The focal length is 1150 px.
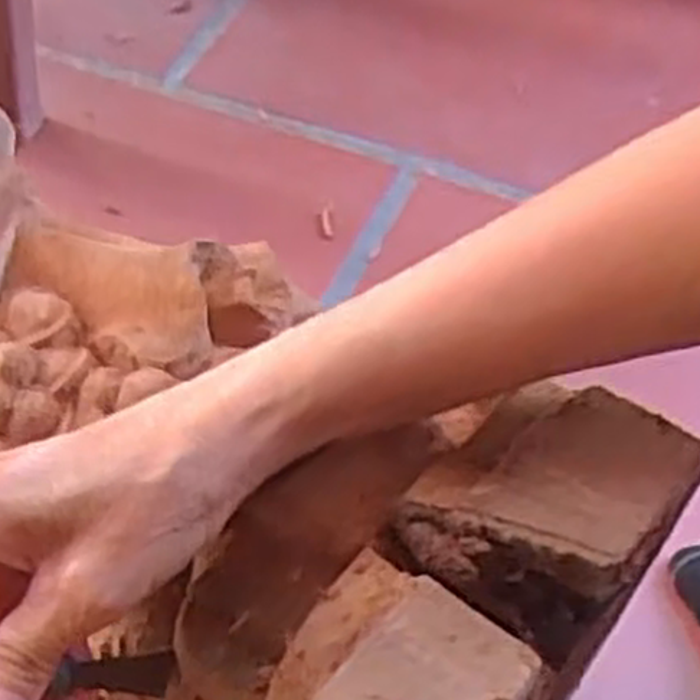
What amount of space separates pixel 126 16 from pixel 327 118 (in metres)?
0.226

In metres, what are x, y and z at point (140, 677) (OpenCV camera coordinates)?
(-0.074, 0.116, 0.392)

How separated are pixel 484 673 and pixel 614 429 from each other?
107mm

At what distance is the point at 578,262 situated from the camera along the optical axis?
1.154 ft

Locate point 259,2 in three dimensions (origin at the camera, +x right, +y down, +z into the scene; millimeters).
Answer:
(-91, -327, 1163)

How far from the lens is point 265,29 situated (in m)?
1.131

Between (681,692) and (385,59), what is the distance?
66.5cm

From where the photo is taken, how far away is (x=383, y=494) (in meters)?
0.374

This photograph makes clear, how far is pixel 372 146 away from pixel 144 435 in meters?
0.709

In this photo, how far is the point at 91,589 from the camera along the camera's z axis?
0.323 metres

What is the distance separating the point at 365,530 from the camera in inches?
14.68

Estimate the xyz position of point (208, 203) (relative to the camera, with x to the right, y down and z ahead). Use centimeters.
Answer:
(-11.2, -11.1, 91.4)

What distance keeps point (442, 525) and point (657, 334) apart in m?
0.087

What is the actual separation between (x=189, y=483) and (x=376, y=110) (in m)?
0.780

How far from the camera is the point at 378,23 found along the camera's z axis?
3.804 feet

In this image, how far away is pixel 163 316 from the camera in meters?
0.453

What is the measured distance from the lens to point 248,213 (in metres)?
0.915

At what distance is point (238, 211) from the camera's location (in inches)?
35.89
